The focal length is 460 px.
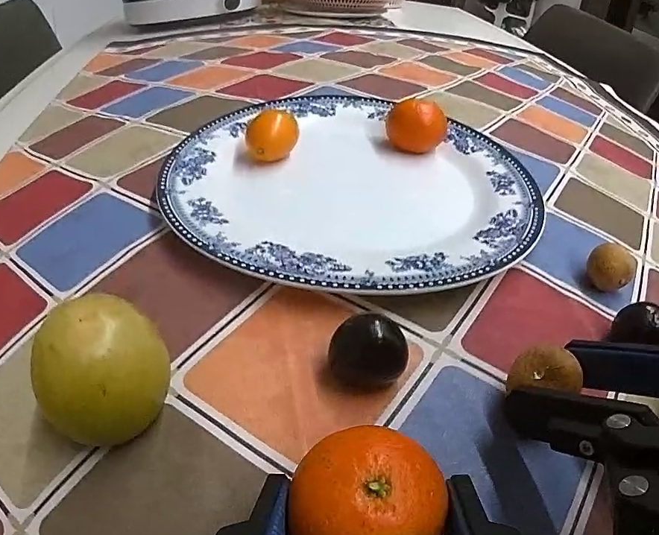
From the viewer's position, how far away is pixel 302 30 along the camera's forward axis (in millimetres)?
614

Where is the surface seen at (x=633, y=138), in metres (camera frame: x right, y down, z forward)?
(0.338, -0.169, 0.433)

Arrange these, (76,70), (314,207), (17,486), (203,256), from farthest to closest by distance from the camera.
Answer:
(76,70) → (314,207) → (203,256) → (17,486)

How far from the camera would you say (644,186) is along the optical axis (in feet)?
1.084

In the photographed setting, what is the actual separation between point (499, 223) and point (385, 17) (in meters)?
0.710

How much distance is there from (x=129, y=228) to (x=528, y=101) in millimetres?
419

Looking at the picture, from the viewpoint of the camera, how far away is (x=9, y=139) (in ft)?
1.132

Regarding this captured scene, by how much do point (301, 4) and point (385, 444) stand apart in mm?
794

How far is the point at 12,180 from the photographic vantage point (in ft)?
0.925

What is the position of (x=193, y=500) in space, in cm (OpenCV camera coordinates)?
(-4.4, 7.0, 12.5)

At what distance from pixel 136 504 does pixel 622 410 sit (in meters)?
0.149

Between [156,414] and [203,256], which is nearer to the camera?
[156,414]

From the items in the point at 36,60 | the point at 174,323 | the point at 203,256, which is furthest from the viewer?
the point at 36,60

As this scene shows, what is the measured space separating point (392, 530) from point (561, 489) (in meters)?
0.084

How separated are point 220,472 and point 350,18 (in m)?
0.782

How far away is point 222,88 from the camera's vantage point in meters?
0.399

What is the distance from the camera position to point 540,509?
12.5cm

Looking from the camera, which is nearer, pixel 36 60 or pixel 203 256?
pixel 203 256

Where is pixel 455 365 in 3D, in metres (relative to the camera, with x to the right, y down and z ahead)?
(0.048, 0.037, 0.169)

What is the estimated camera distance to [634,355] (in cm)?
13.1

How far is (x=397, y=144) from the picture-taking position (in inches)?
11.61

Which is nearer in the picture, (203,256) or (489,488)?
(489,488)

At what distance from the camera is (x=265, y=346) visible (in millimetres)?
173
